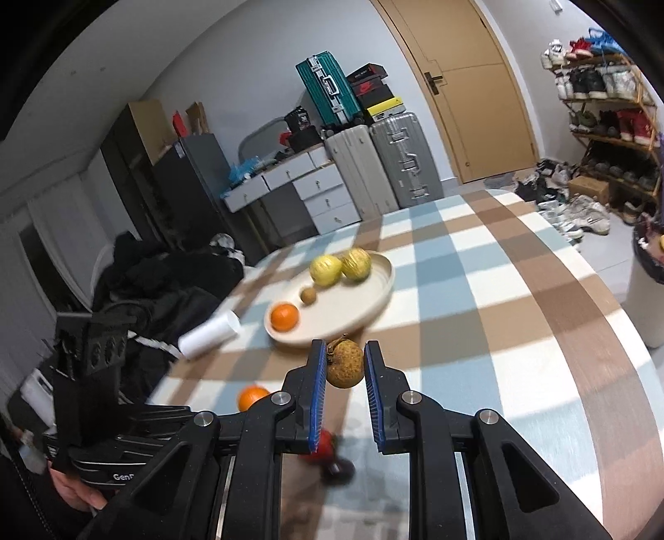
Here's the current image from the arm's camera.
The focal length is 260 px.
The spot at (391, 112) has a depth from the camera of 1.852 m.
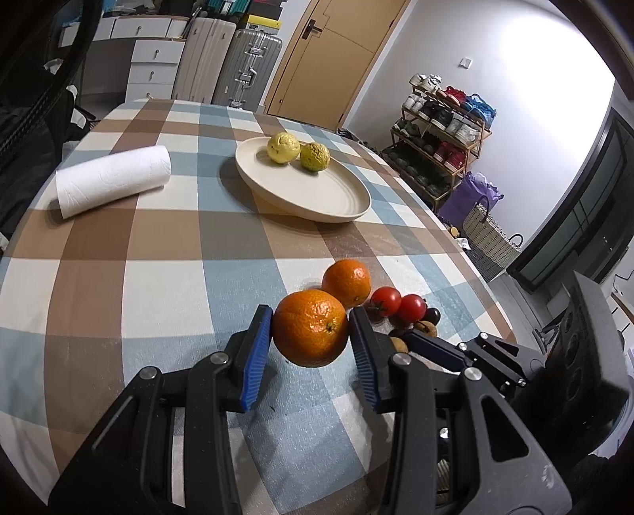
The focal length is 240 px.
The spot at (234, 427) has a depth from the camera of 0.128 m.
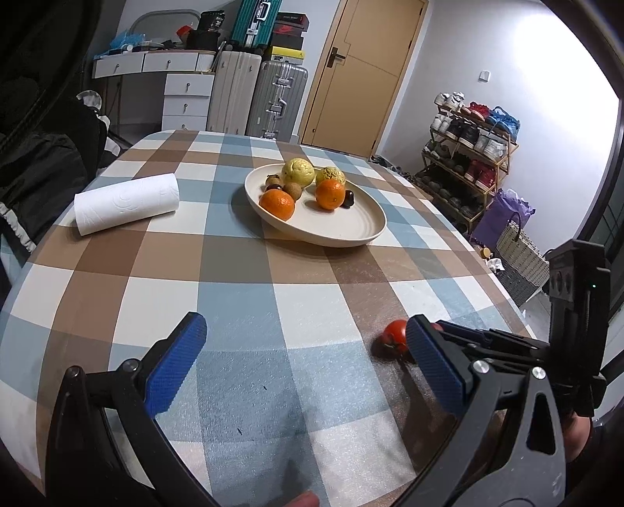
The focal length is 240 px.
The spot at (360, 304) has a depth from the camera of 0.258 m.
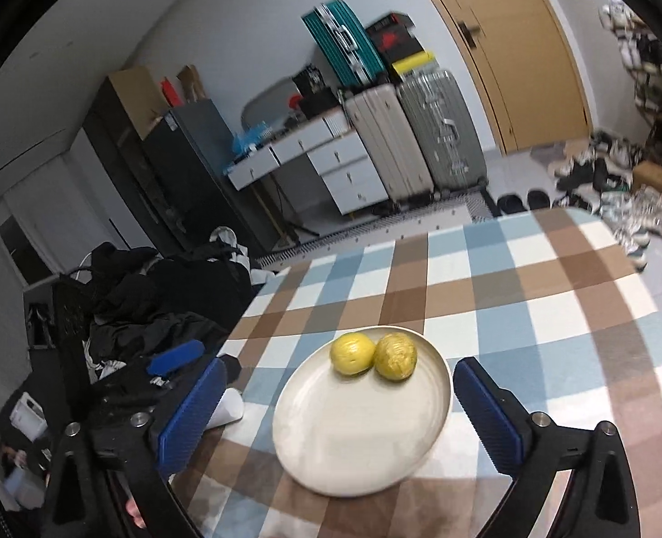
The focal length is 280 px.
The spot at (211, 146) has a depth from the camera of 2.189 m.
